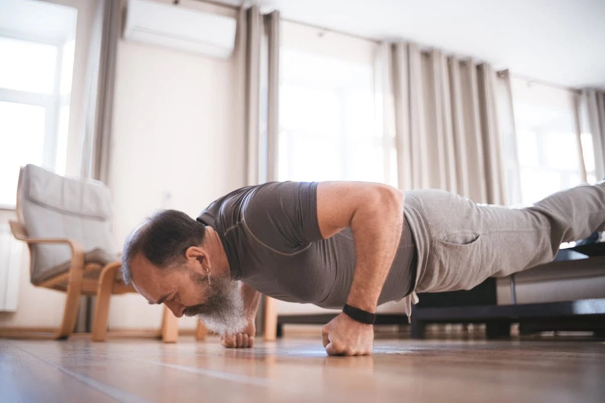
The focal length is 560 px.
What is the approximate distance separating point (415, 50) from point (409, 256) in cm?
463

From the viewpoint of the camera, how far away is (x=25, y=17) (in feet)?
14.7

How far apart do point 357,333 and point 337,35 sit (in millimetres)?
4702

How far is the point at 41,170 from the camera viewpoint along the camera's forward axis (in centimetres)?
357

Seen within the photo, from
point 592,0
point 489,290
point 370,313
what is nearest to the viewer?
point 370,313

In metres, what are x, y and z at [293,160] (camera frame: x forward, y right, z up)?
(5.29, -0.08, 0.39)

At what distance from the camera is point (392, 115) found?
18.3 feet

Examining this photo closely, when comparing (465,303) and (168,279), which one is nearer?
(168,279)

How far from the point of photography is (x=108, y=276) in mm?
3018

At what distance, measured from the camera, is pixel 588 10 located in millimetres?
5226

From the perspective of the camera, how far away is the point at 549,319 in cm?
325

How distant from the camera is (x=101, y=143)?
4117 millimetres

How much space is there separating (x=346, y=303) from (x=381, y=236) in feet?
0.55

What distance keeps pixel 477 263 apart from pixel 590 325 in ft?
6.13

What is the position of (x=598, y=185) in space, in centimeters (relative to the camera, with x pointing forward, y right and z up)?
(185, 97, 5)

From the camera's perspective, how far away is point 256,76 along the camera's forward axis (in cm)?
477

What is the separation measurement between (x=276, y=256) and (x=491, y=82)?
5468 millimetres

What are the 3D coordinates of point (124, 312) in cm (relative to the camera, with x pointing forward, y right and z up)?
(418, -132, -83)

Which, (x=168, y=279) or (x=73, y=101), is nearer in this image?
(x=168, y=279)

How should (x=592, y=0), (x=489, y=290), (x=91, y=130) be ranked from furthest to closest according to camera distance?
(x=592, y=0) → (x=91, y=130) → (x=489, y=290)

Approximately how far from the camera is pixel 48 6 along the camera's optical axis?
4374 mm

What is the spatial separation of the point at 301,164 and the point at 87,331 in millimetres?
2410

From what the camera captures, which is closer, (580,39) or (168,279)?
(168,279)
